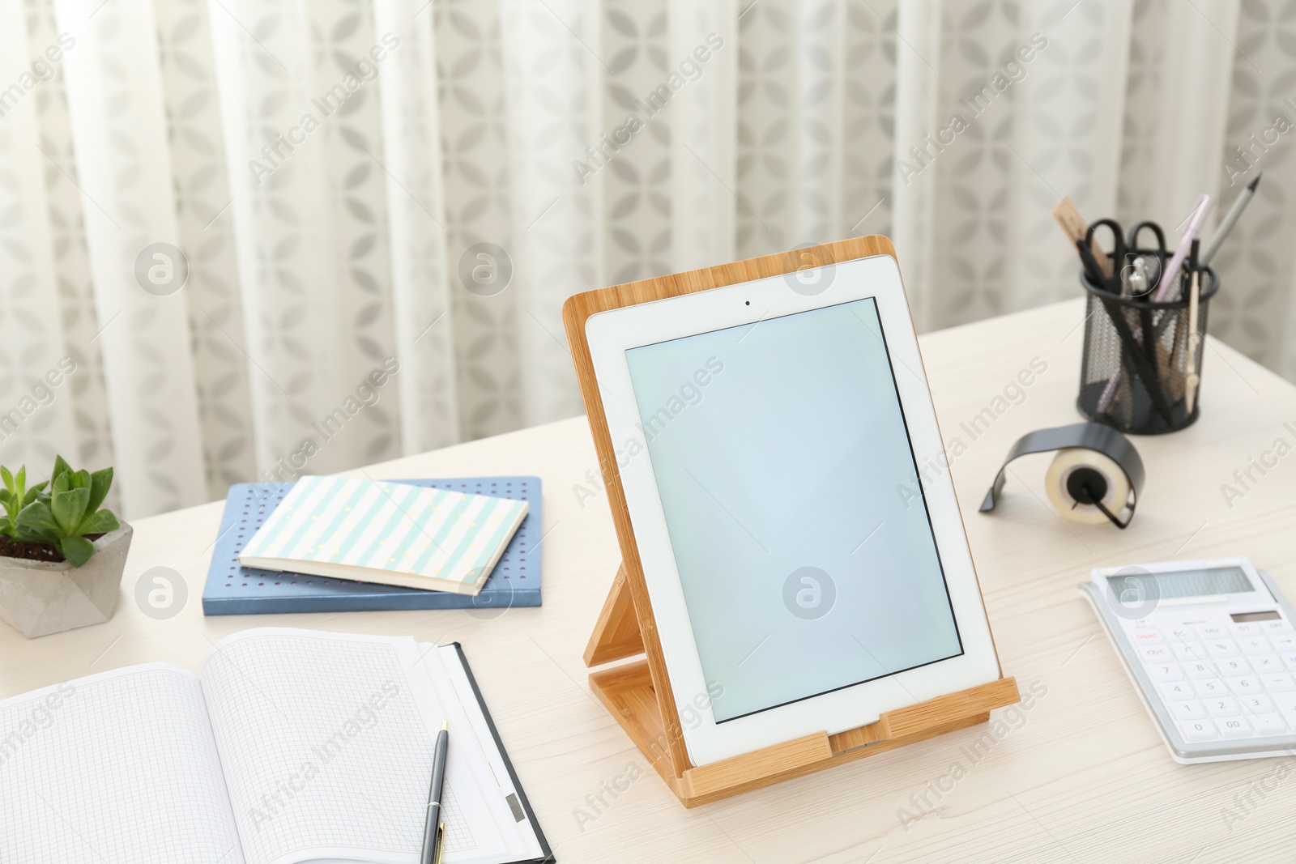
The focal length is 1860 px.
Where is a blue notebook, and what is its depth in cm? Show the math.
Pixel: (353, 593)
Edges: (207, 572), (539, 555)
Apparent span = sqrt((539 - 207)^2 + (572 - 555)^2) = 332 px
Actual span: about 19.3 cm
Depth = focal length * actual span / apparent span = 1860 * 19.3 / 332 = 108.1 cm
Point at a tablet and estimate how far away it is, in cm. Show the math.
Pixel: (792, 504)
Edges: (734, 287), (842, 729)
Apparent span = sqrt((842 - 734)^2 + (729 - 287)^2) = 455 px
Actual span: about 23.9 cm
Depth = focal length * actual span / apparent span = 1860 * 23.9 / 455 = 97.7 cm
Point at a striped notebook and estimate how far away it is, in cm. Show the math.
Pixel: (386, 534)
Edges: (257, 531), (511, 537)
Apparent span = sqrt((511 - 257)^2 + (537 - 531)^2) = 254 px
Actual span: about 15.1 cm
Depth = focal length * actual span / apparent span = 1860 * 15.1 / 254 = 110.6 cm
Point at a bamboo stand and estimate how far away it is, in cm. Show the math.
Pixel: (637, 617)
Edges: (641, 283), (769, 784)
Apparent span = sqrt((769 - 641)^2 + (784 - 283)^2) = 517 px
Actual span: about 26.7 cm
Depth = focal length * actual span / apparent span = 1860 * 26.7 / 517 = 96.1 cm
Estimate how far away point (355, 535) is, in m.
1.10
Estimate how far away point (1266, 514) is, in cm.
112.7
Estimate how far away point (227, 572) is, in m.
1.08
